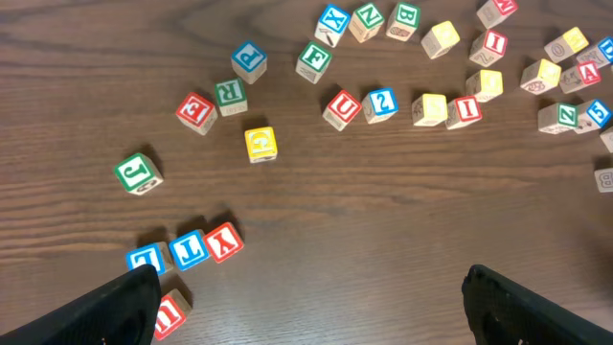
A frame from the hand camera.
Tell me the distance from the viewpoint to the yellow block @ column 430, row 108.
36.8 centimetres
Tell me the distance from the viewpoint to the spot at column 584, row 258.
40.3 centimetres
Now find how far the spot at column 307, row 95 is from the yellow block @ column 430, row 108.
14.7 centimetres
